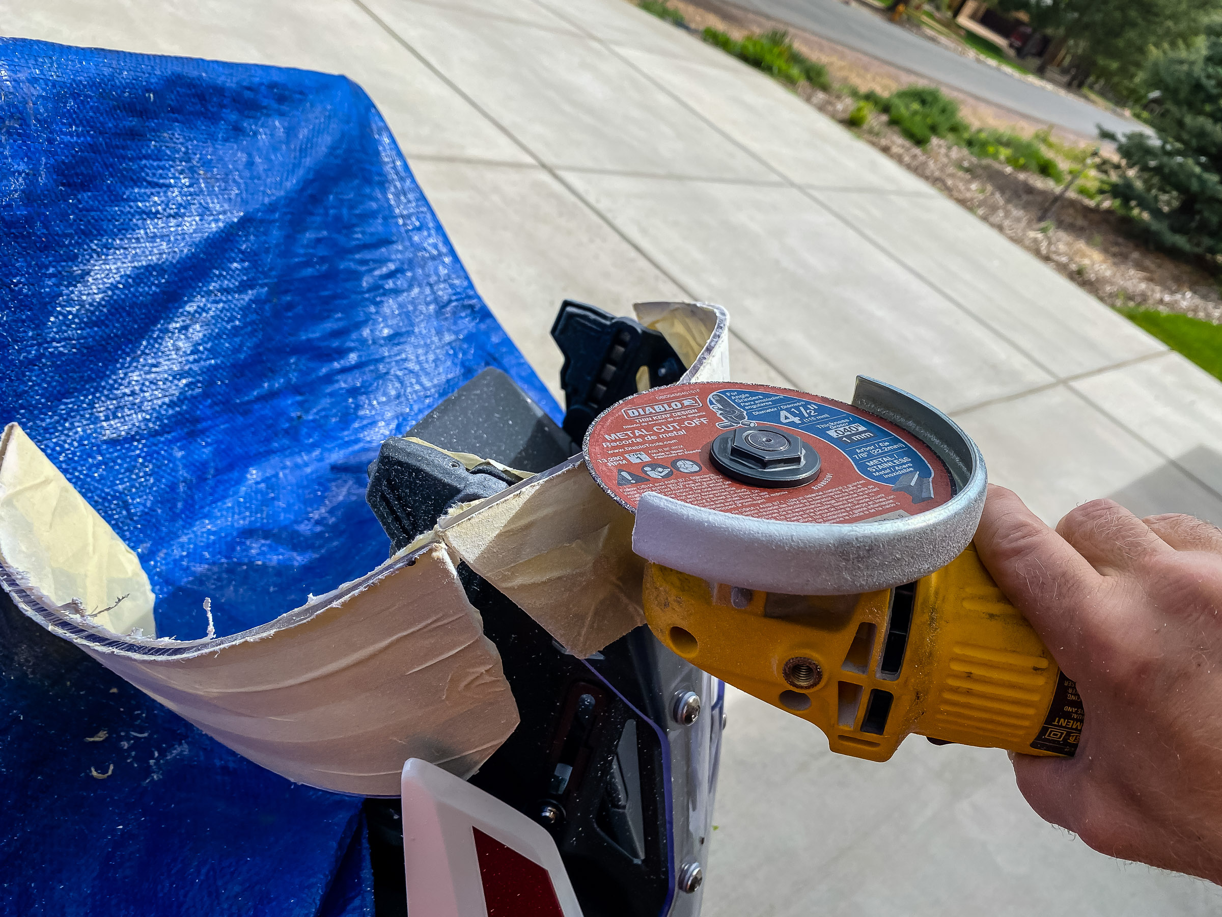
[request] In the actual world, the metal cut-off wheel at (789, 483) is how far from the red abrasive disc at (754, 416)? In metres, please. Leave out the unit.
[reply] 0.047
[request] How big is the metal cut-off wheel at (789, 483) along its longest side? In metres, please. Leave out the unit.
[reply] 0.119
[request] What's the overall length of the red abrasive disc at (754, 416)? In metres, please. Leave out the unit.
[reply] 0.115
